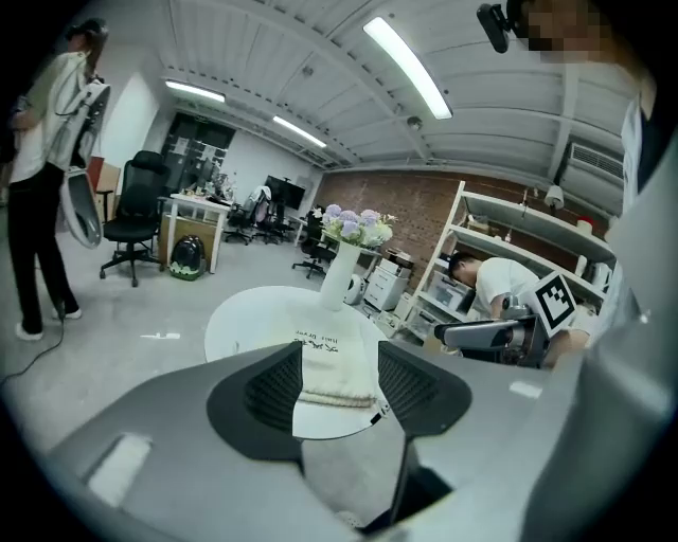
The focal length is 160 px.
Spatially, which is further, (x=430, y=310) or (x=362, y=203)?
(x=362, y=203)

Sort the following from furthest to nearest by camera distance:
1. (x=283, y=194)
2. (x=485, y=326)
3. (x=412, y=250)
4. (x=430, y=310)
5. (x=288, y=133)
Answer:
1. (x=283, y=194)
2. (x=288, y=133)
3. (x=412, y=250)
4. (x=430, y=310)
5. (x=485, y=326)

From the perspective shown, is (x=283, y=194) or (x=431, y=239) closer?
(x=431, y=239)

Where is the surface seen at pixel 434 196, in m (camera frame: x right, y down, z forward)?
(1.539, -1.169, 2.361)

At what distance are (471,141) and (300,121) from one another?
3.227m

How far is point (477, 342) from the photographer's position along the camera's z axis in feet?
0.467

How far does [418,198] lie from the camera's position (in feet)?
8.449

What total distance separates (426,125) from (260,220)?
347.2cm

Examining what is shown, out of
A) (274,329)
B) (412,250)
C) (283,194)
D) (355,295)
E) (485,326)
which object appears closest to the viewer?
(485,326)

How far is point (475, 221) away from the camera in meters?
1.475

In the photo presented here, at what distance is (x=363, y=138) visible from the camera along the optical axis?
2790mm

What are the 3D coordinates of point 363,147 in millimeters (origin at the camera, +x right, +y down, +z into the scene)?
(474, -2733, 3195)

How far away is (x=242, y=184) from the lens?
371.8 cm

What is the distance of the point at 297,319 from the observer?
1.378 feet

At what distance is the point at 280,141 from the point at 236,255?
137.58 inches

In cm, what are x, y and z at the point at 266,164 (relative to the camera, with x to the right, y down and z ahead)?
(-218.3, -287.9, 385.2)

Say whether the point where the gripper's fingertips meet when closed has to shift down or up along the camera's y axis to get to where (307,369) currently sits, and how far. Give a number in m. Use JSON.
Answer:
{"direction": "down", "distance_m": 0.140}

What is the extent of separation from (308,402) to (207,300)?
4.768ft

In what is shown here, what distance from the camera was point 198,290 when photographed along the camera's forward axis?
116.8cm

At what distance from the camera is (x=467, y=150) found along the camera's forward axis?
1828 mm

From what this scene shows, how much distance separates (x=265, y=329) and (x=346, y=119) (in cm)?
348.2

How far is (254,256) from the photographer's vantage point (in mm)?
2540

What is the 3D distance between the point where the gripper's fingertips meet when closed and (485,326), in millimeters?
160

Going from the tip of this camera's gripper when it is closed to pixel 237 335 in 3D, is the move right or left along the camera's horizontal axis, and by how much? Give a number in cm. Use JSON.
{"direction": "left", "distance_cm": 22.9}

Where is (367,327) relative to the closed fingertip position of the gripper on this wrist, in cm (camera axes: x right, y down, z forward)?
(7.1, 15.4, 40.0)

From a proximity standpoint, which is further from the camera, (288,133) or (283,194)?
(283,194)

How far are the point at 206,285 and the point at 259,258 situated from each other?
50.01 inches
